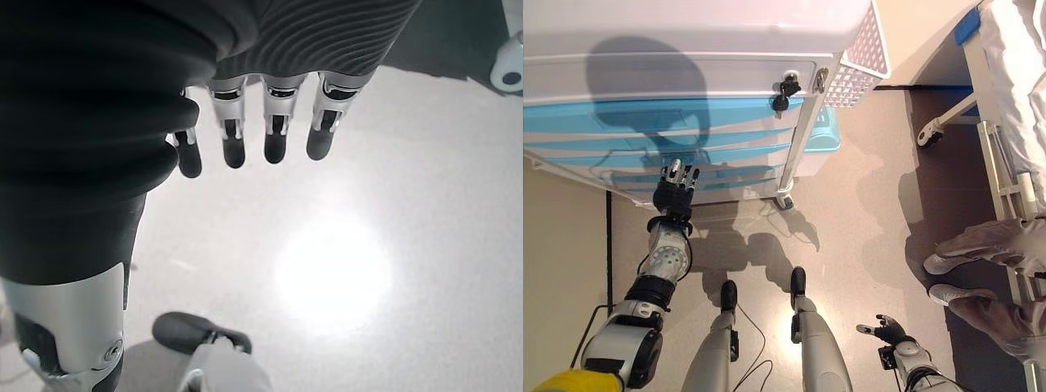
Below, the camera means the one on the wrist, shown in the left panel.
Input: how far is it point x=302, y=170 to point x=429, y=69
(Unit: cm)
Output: 38.6 cm.
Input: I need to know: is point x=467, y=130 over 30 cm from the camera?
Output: Yes.
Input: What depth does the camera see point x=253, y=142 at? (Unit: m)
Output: 0.620 m.
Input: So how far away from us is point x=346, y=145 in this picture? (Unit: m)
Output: 0.621 m.
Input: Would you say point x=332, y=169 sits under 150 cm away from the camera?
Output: Yes.
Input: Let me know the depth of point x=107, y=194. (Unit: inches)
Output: 2.0 in.
